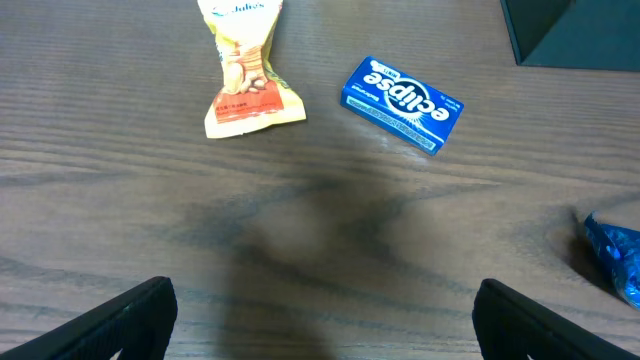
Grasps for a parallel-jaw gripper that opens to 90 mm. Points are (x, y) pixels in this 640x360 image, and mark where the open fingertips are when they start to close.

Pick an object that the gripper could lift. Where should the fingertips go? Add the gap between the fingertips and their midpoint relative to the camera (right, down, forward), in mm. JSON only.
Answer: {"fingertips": [[331, 100], [448, 152]], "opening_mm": 89, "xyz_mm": [46, -38, 227]}

